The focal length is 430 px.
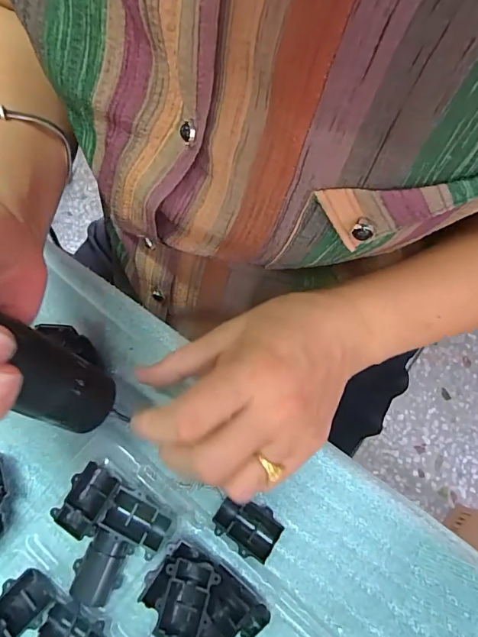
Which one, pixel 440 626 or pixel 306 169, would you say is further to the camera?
pixel 440 626

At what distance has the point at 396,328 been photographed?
0.815 feet

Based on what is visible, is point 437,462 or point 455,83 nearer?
point 455,83

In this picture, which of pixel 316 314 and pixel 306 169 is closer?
pixel 306 169

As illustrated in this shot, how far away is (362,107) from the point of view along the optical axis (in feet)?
0.53

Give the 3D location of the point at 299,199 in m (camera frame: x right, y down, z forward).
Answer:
(0.028, -0.054, 0.193)

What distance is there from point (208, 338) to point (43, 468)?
0.14 m

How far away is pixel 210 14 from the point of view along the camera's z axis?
0.15 m

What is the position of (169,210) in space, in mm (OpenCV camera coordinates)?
(-37, -58, 228)

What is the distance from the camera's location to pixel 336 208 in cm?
18.7

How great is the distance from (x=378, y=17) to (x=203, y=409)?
164mm

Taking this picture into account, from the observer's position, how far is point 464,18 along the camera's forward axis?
13.7 cm

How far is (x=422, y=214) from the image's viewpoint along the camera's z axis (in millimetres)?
182

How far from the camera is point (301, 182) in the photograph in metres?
0.19

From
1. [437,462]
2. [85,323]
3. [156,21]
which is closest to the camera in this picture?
[156,21]

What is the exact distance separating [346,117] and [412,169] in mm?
36

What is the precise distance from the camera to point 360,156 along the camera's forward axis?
0.17m

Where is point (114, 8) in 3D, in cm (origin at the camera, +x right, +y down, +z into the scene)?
(-5.4, -13.3, 18.3)

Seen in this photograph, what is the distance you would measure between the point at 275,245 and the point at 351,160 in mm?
58

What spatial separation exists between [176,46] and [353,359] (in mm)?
178

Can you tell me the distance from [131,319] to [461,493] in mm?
910

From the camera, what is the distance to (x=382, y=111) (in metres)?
0.16

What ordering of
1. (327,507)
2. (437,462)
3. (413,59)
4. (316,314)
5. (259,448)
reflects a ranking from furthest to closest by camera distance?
1. (437,462)
2. (327,507)
3. (316,314)
4. (259,448)
5. (413,59)
